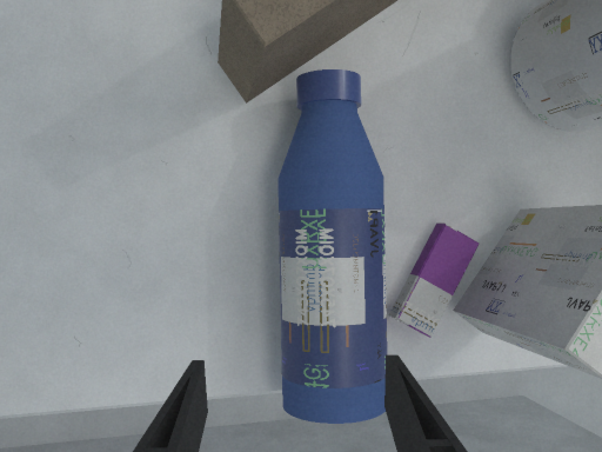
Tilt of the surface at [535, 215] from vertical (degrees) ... 0 degrees
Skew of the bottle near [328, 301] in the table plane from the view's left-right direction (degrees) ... 89 degrees
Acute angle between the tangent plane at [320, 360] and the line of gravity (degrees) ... 63 degrees
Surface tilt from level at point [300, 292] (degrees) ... 48 degrees
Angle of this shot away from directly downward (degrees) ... 10 degrees
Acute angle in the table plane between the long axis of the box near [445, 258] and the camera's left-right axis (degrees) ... 61 degrees
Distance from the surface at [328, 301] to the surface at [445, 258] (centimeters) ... 8 cm
